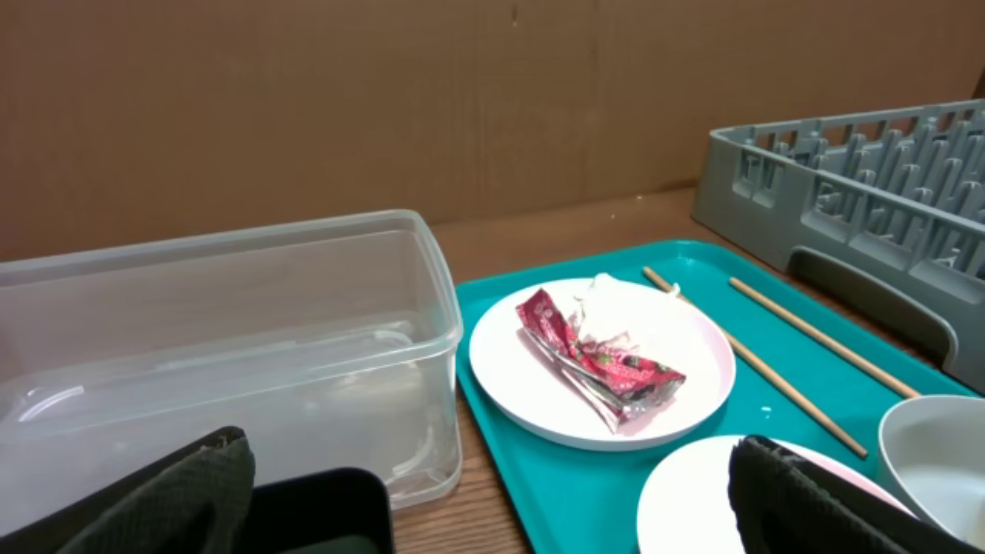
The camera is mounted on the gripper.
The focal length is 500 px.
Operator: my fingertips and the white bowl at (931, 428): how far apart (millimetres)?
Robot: About 306 mm
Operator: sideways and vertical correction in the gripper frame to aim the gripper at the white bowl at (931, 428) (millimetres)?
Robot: Right: 243 mm, down: 123 mm
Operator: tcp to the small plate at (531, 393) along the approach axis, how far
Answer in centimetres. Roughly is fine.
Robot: About 20 cm
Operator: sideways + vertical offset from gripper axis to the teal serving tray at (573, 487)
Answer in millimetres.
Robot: Right: 46 mm, down: 161 mm
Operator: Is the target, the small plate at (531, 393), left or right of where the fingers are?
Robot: Right
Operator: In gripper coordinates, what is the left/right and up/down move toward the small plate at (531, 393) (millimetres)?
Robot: Right: 26 mm, down: 151 mm
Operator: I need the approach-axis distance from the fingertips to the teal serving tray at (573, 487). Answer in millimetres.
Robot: About 133 mm
